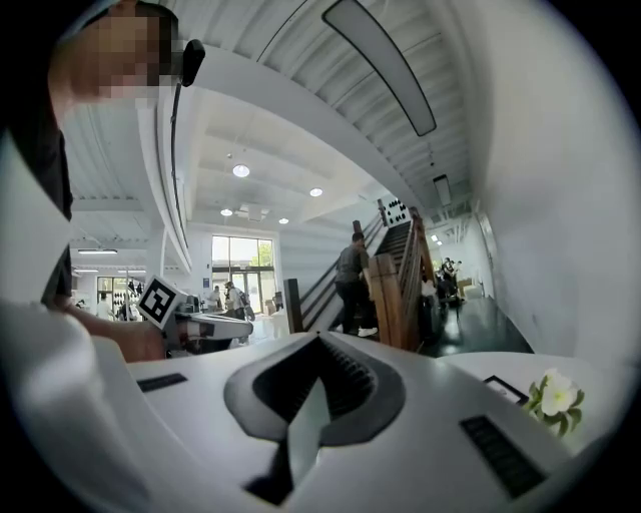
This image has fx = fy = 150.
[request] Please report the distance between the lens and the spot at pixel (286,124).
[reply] Looks like 350 centimetres.
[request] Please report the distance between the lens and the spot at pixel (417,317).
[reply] Looks like 170 centimetres.
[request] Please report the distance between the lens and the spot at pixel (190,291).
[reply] Looks like 501 centimetres.
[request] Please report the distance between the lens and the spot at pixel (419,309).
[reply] Looks like 186 centimetres.
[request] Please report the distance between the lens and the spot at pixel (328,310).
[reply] Looks like 245 centimetres.
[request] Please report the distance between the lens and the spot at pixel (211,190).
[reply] Looks like 502 centimetres.
